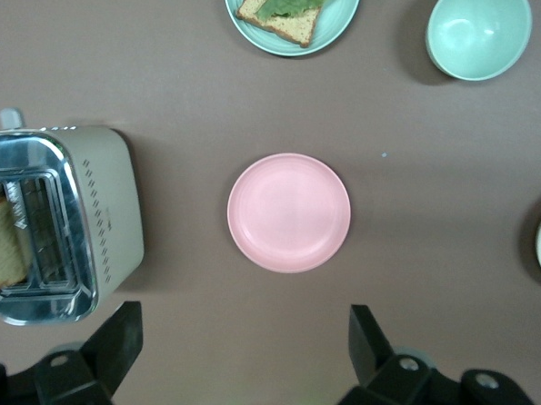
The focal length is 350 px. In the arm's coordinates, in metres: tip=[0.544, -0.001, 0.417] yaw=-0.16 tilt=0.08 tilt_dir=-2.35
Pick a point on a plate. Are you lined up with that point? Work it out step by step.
Plate: pixel (288, 207)
Spot straight below the gripper: (274, 188)
Offset right in the image ≈ 0.023 m
Offset up in the image ≈ -0.033 m
Image right, in the arm's axes = (cos(yaw), sin(yaw)) = (cos(-0.16), sin(-0.16)) = (0.987, -0.159)
Image up, in the arm's axes = (-sin(yaw), cos(yaw)) = (0.159, 0.987)
Move = offset right × image right + offset up × image up = 0.023 × (0.987, -0.159) + (-0.033) × (0.159, 0.987) = (0.017, -0.036) m
New position = tip + move = (0.544, -0.001) + (0.017, -0.036) = (0.561, -0.037) m
Distance to move = √(0.017² + (-0.036)²) = 0.040 m
Lined up (within 0.02 m)? 0.040 ≥ 0.02, so no
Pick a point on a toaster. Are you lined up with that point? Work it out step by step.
Toaster: pixel (66, 182)
Spot straight below the gripper: (274, 188)
Offset right in the image ≈ -0.244 m
Offset up in the image ≈ 0.037 m
Image right, in the arm's axes = (cos(yaw), sin(yaw)) = (cos(-0.16), sin(-0.16)) = (0.987, -0.159)
Image up, in the arm's axes = (-sin(yaw), cos(yaw)) = (0.159, 0.987)
Move = offset right × image right + offset up × image up = -0.244 × (0.987, -0.159) + 0.037 × (0.159, 0.987) = (-0.235, 0.075) m
New position = tip + move = (0.544, -0.001) + (-0.235, 0.075) = (0.309, 0.074) m
Distance to move = √((-0.235)² + 0.075²) = 0.247 m
Lined up (within 0.02 m)? 0.247 ≥ 0.02, so no
